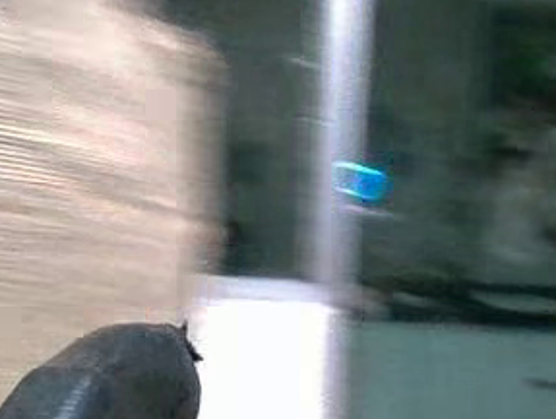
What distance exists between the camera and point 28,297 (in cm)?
24.8

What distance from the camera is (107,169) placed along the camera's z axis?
323 mm

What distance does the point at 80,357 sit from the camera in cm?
8.2

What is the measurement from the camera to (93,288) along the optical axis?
12.22 inches

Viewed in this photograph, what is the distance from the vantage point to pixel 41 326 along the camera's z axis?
0.845 feet

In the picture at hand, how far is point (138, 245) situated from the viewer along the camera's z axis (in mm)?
368
